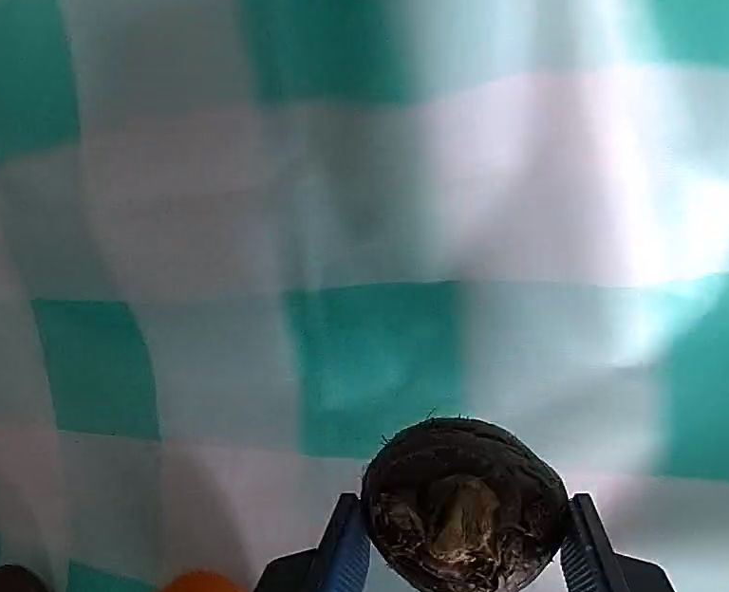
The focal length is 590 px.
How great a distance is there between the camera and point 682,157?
123 millimetres

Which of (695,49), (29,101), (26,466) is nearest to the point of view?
(695,49)

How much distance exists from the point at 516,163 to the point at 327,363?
83 millimetres

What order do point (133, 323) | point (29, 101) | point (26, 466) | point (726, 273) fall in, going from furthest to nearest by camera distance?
point (26, 466) → point (133, 323) → point (29, 101) → point (726, 273)

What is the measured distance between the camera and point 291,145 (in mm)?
156

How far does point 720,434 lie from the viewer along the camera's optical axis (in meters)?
0.124

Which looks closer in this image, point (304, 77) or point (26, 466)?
point (304, 77)

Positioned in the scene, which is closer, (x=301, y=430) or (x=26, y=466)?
(x=301, y=430)

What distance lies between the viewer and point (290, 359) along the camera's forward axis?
183mm

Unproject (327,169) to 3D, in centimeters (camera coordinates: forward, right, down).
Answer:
(15.8, -1.1, -3.5)

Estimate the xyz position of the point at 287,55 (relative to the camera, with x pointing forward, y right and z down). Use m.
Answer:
(0.141, -0.022, -0.062)

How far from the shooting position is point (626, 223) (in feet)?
0.447

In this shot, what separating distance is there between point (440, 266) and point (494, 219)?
0.067 ft

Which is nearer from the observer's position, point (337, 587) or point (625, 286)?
point (337, 587)

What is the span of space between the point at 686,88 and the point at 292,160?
102 mm

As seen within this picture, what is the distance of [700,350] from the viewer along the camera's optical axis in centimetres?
13.2

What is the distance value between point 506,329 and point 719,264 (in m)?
0.062

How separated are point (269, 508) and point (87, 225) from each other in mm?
111

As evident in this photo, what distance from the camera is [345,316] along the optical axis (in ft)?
0.574

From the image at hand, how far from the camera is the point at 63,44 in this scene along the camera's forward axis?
148 mm

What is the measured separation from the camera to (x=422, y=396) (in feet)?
0.560

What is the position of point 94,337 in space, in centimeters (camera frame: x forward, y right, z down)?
(19.9, -10.0, 1.2)

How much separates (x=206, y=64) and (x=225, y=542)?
0.484 ft
